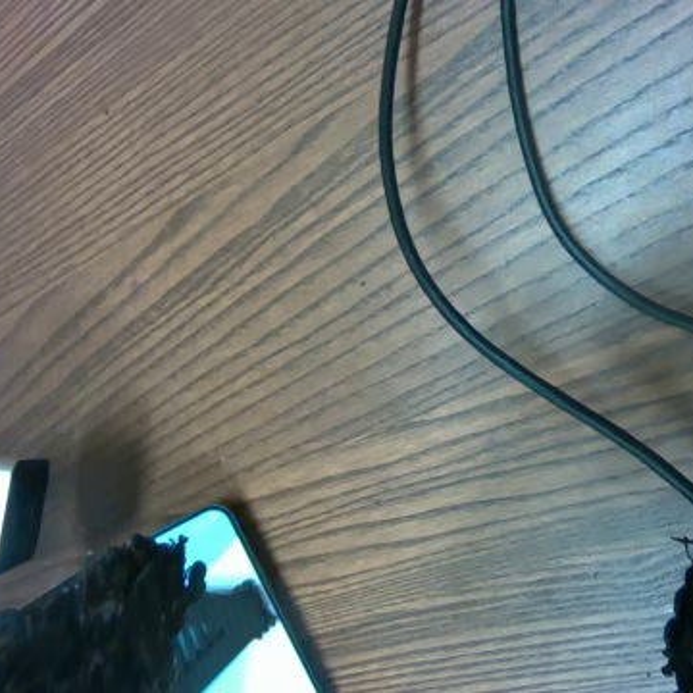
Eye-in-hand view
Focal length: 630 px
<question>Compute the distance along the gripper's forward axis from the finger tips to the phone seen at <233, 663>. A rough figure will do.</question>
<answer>12 centimetres along the approach axis.</answer>
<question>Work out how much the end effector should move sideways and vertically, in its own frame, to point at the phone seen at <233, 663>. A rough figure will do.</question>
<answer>It's 9 centimetres left and 17 centimetres down in the gripper's frame.</answer>
